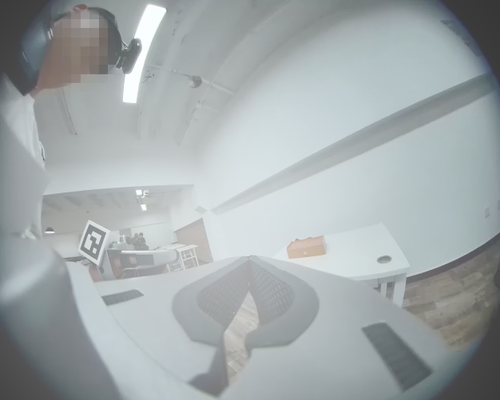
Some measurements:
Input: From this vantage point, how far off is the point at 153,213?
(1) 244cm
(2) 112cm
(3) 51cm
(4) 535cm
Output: 4
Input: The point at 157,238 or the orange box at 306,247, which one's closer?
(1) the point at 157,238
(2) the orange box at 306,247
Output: 2
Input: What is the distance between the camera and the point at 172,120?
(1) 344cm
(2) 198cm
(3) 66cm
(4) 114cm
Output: 2
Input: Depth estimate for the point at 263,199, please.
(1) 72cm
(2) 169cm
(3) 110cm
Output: 2
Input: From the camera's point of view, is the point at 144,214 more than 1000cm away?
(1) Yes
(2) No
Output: 2
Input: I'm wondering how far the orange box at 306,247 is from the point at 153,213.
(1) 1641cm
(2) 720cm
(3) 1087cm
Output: 2
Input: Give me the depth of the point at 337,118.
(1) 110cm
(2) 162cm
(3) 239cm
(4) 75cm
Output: 4
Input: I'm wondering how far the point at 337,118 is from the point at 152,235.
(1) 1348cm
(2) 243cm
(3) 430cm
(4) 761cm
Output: 4
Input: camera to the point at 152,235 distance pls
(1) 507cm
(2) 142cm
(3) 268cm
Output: 1
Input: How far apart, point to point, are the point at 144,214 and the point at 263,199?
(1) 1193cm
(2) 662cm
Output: 2
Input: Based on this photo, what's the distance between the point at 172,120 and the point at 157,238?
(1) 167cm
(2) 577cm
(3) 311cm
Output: 2
